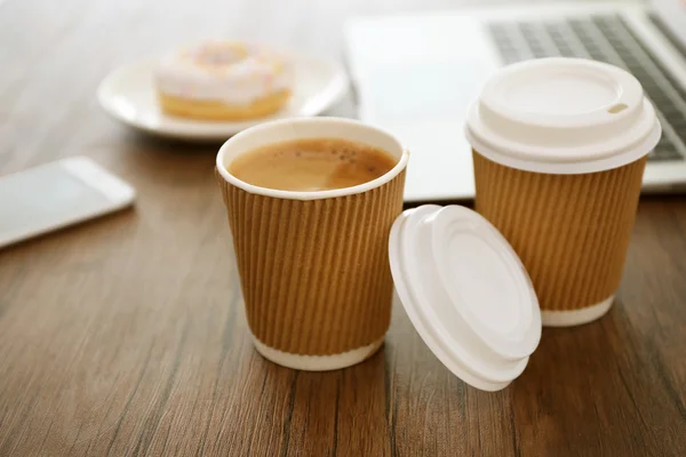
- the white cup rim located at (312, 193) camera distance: 465 mm
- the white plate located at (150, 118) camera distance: 715 mm
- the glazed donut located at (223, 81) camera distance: 697 mm
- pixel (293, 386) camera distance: 503 mm
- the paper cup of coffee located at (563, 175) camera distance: 491 mm
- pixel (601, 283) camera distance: 527 mm
